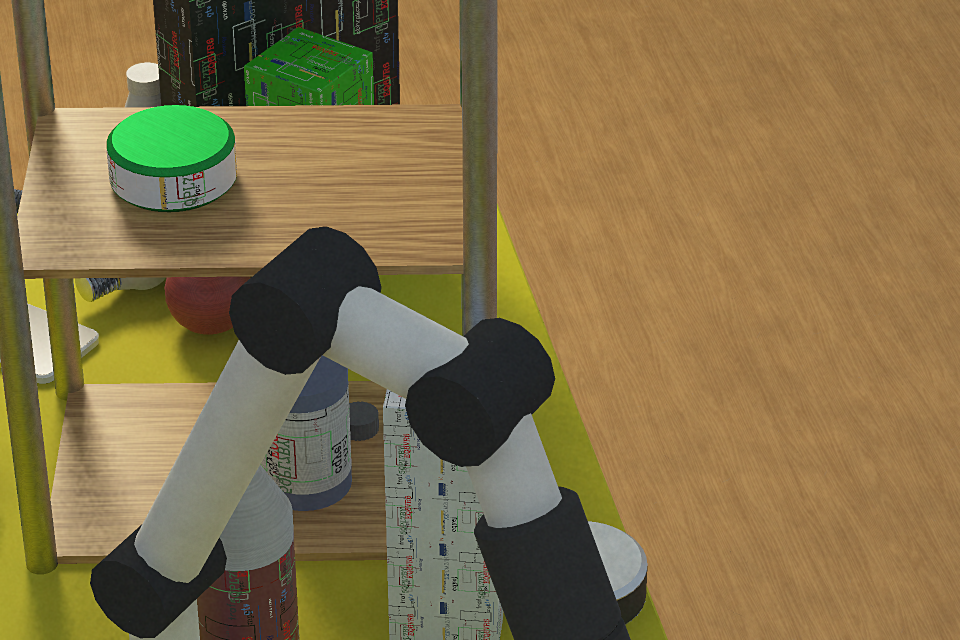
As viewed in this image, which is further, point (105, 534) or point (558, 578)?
point (105, 534)

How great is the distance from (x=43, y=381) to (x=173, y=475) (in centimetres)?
53.4

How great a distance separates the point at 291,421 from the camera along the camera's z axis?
1.967 metres

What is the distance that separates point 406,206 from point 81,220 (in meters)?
0.213

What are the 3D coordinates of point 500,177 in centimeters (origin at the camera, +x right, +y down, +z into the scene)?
(2.6, -17.9, 360.5)

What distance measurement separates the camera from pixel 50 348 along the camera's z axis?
2.167 meters

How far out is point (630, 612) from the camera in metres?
1.919

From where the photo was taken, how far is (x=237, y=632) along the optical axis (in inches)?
71.89

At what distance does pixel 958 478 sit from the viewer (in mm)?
3121

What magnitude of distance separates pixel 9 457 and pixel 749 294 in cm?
148.6

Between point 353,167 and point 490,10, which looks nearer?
point 490,10

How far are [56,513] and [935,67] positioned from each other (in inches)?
81.63

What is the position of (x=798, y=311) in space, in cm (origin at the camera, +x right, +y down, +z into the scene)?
(37.4, -1.0, 337.2)

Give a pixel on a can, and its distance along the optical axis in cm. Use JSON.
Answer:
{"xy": [171, 158], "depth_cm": 187.5}

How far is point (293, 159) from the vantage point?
1.938 metres

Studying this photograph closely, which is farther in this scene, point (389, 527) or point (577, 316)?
point (577, 316)

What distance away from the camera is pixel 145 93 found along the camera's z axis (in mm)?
2240

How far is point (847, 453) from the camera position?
10.356 ft
